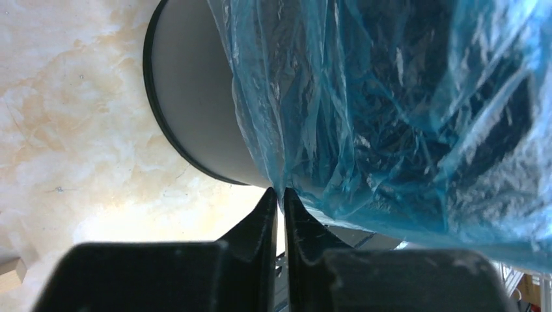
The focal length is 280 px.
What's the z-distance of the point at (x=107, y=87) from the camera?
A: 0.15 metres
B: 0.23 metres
B
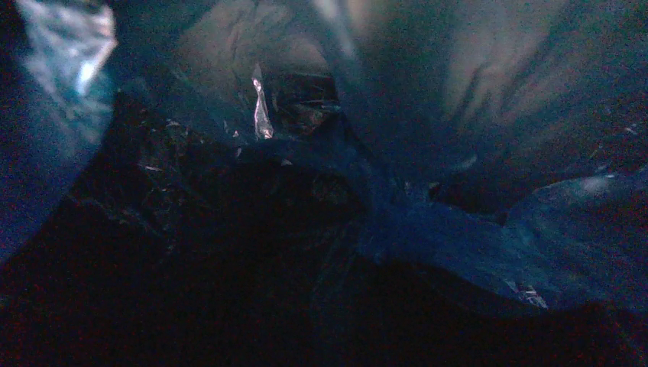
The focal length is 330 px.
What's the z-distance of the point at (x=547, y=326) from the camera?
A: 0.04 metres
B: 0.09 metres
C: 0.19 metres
A
